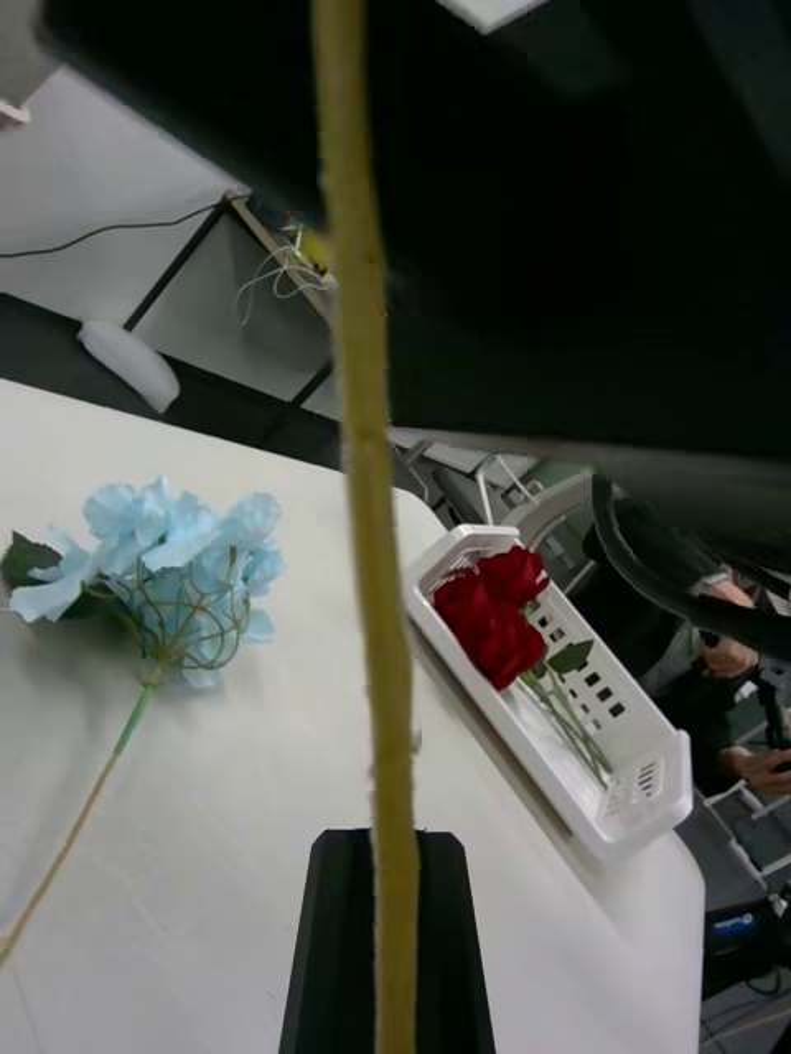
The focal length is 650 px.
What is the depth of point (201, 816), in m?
0.351
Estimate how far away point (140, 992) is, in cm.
26.8
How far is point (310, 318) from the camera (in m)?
2.876
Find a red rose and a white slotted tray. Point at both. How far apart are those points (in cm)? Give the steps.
Red rose: at (518, 577), depth ≈ 78.6 cm
White slotted tray: at (650, 784), depth ≈ 72.2 cm
Gap across the image ≈ 26.7 cm
Depth gap = 78.6 − 72.2 = 6.4 cm
Straight-line distance = √(gap across the image² + depth gap²) = √(26.7² + 6.4²) = 27.5 cm
